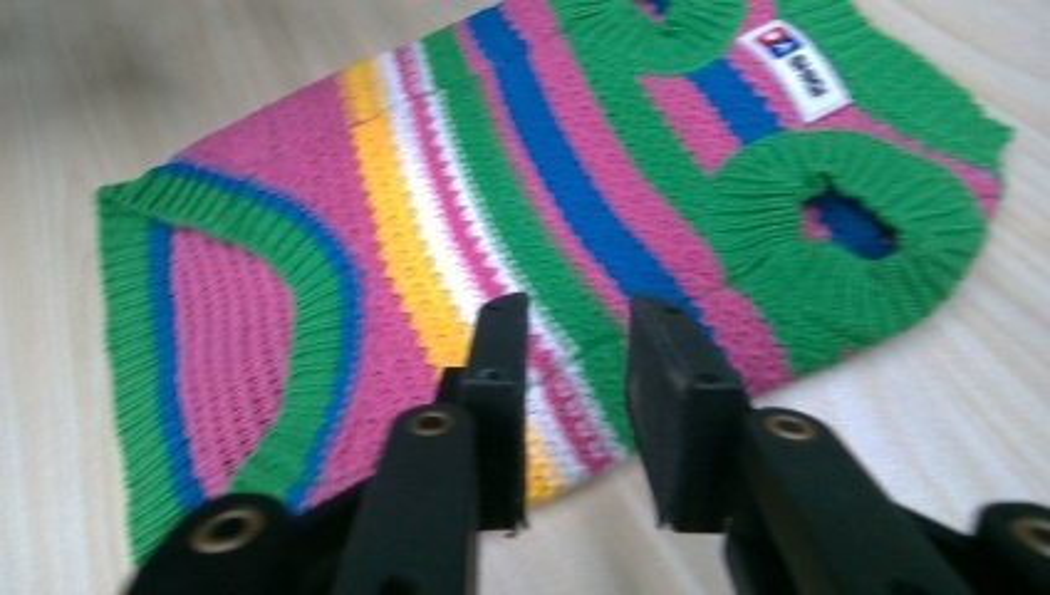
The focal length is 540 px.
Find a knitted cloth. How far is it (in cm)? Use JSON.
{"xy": [573, 154], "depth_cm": 17.0}
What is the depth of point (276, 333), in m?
0.17
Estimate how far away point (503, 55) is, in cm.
18.9
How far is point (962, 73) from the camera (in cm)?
15.8
